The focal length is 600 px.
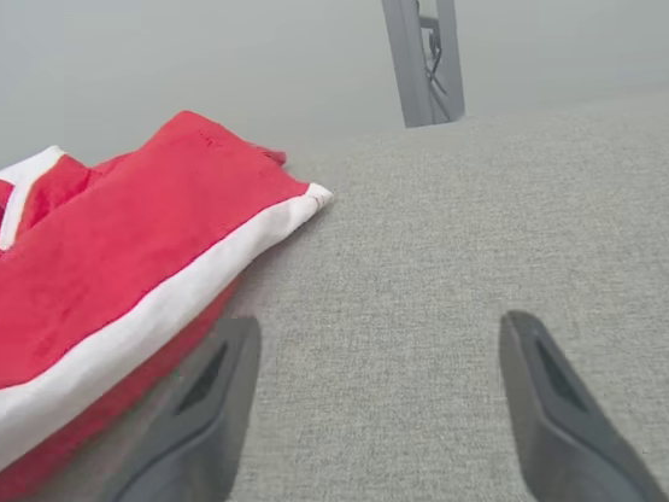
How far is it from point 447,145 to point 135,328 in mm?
219

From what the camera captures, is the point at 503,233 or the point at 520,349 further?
the point at 503,233

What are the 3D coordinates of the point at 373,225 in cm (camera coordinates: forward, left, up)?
(27.8, -1.8, 1.2)

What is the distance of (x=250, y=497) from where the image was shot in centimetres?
17.0

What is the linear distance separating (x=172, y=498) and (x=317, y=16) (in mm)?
619

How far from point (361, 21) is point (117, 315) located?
1.653ft

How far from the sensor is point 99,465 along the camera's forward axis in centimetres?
19.5

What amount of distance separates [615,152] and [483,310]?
0.455 feet

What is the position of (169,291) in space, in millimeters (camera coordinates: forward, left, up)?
(215, 58, -15)

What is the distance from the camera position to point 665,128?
1.006 feet

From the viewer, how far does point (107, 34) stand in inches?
26.30

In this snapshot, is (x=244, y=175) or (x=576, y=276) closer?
(x=576, y=276)

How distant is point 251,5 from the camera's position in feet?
2.065

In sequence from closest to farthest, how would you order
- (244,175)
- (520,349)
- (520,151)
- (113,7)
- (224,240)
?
(520,349), (224,240), (244,175), (520,151), (113,7)

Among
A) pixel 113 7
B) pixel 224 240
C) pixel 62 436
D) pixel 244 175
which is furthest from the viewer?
pixel 113 7

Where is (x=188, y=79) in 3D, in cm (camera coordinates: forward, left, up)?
(68.4, 16.1, 18.9)

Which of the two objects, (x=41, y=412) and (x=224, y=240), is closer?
(x=41, y=412)

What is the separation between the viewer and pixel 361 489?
0.535 ft

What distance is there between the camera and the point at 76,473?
7.69 inches

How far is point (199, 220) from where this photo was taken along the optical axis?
25.0cm

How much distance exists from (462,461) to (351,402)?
0.136 feet

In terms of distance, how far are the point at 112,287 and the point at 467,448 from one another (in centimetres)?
13.1

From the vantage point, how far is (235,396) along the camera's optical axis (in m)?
0.088
